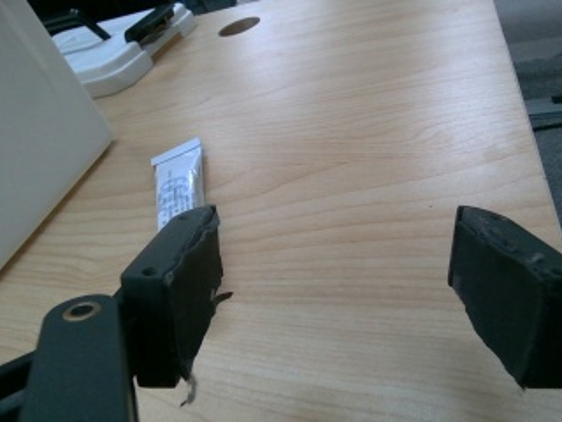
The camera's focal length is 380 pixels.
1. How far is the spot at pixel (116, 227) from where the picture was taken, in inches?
8.7 in
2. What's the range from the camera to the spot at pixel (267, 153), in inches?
8.9 in
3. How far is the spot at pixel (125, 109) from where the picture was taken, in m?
0.346 m
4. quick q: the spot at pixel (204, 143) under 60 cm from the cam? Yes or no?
yes
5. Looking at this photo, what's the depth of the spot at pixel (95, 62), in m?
0.385 m
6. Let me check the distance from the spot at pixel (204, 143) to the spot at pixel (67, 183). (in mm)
92 mm
